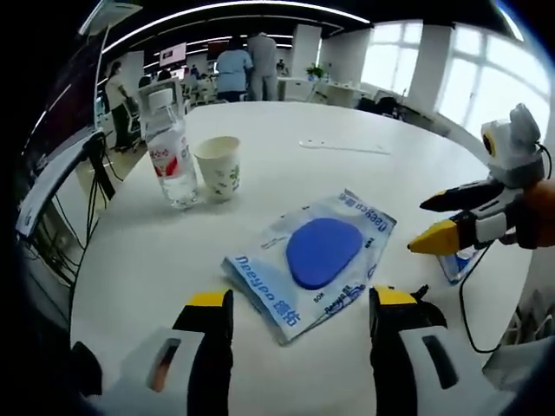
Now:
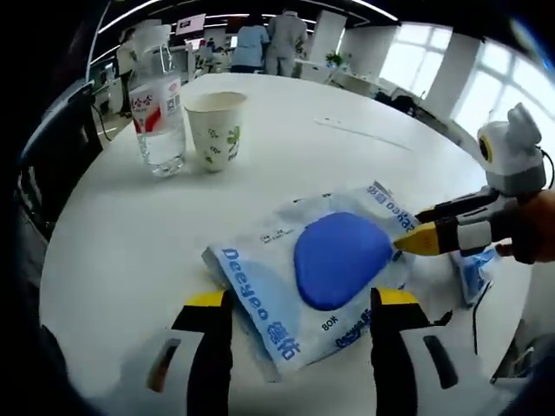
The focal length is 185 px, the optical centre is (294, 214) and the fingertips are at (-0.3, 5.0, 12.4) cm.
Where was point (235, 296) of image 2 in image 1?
[248, 287]
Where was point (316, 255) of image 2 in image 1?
[304, 251]
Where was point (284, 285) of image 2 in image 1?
[283, 275]
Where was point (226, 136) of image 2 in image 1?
[229, 173]
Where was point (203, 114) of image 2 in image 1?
[210, 160]
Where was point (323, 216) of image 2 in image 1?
[304, 223]
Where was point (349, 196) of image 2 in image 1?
[323, 205]
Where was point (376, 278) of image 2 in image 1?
[353, 263]
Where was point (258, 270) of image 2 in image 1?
[263, 268]
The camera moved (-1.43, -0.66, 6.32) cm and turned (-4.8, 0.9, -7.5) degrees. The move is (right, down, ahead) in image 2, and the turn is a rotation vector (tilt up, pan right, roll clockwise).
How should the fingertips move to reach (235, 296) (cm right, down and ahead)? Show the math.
In image 1: (248, 287)
Lens distortion: too large to triangulate
Depth ≈ 12.1 cm
Right of the camera ≈ -4.3 cm
Down from the camera ≈ 6.0 cm
Offset = (right, down, depth) − fingertips = (-4.3, 6.0, 12.1) − (-0.3, 5.0, 12.4) = (-4.0, 1.0, -0.3) cm
Is that point where the fingertips would close? maybe
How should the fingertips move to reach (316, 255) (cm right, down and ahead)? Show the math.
In image 1: (304, 251)
Lens distortion: small
Without the rotation = (304, 251) rotated by (4.8, -0.9, 7.5) degrees = (297, 236)
Parallax in x = 297 − 316 = -19 px
Pixels from centre = 297 − 294 = 3 px
Depth = (focal length × move right − pixels from centre × move ahead) ÷ parallax = (185 × (-1.43) − 3 × 6.32) ÷ (-19) = (-264.55 − 18.96) ÷ (-19) = -283.51 ÷ (-19) = 14.9 cm
Right of the camera = (x − centre x) × depth ÷ focal length = (316 − 294) × 14.9 ÷ 185 = 1.8 cm
Down from the camera = (y − centre y) × depth ÷ focal length = (255 − 214) × 14.9 ÷ 185 = 3.3 cm
Offset = (right, down, depth) − fingertips = (1.8, 3.3, 14.9) − (-0.3, 5.0, 12.4) = (2.1, -1.7, 2.5) cm
Is that point where the fingertips would close? no
